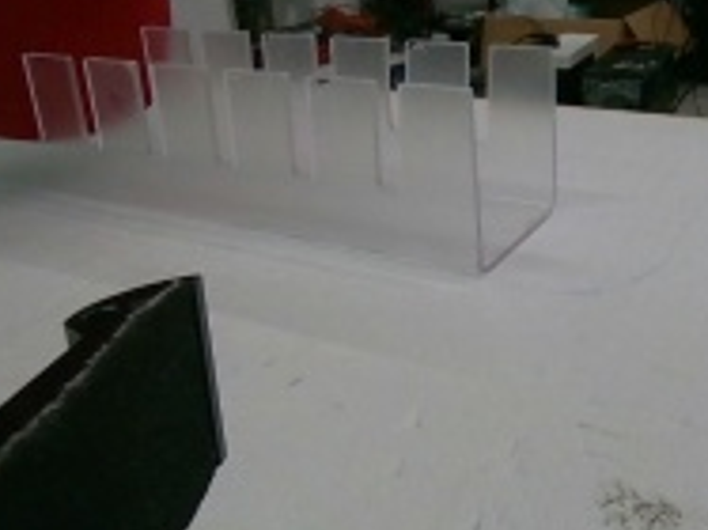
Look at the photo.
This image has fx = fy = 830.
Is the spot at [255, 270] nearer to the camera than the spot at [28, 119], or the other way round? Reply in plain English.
I'd say the spot at [255, 270].
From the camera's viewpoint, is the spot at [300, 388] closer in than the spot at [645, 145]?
yes
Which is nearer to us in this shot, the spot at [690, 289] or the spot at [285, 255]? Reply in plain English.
The spot at [690, 289] is the nearer one.
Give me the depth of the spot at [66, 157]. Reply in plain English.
Estimated at 39.8 cm.
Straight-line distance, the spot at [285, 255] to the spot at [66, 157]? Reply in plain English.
It comes to 13.4 cm.
